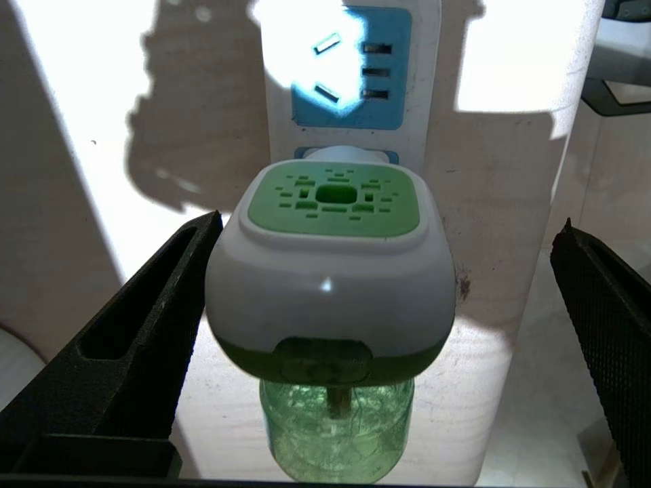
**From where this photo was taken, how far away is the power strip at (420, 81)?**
13.0 centimeters

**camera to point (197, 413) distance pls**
27.8 centimeters

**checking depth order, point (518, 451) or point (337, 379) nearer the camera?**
point (337, 379)

